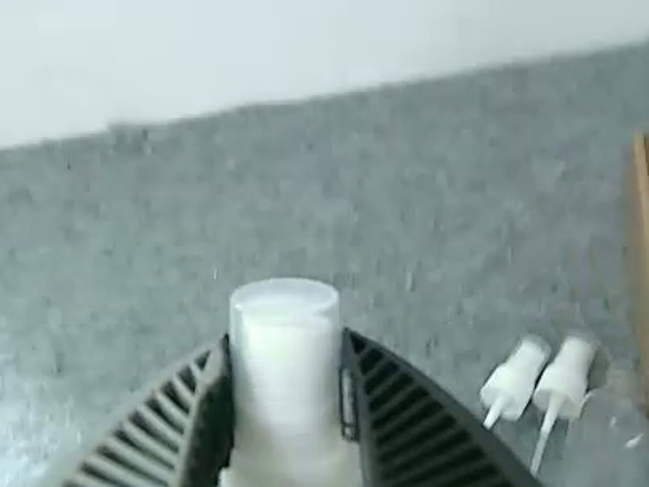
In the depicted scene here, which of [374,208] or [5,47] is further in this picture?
[5,47]

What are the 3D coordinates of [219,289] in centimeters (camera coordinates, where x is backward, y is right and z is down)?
(-49.6, -7.2, 3.1)

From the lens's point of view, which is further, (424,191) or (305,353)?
(424,191)

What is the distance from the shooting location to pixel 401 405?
108mm

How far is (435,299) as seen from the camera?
1.531 feet

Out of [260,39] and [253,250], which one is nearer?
[253,250]

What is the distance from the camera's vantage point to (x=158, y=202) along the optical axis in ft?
1.916

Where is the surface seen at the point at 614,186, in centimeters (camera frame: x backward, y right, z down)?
(-53.0, 21.0, -4.1)

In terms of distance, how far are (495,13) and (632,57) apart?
12.1 cm

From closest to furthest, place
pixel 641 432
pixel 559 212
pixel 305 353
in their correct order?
1. pixel 305 353
2. pixel 641 432
3. pixel 559 212

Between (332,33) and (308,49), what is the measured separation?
0.091ft

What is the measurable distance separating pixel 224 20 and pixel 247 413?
1.910 feet

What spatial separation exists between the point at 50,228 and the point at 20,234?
0.028 meters

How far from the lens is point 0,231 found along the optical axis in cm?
58.8

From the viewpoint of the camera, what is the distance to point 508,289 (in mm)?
466

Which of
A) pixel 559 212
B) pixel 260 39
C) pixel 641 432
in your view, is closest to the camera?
pixel 641 432

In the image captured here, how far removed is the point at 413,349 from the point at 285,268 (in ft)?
0.371

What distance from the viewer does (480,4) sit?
0.636 m

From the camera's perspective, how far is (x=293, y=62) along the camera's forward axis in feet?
2.245

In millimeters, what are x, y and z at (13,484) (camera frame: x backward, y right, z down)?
(-404, -173, 134)

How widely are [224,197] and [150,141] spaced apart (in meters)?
0.118

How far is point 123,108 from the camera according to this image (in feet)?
2.372

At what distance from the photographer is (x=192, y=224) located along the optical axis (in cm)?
55.0
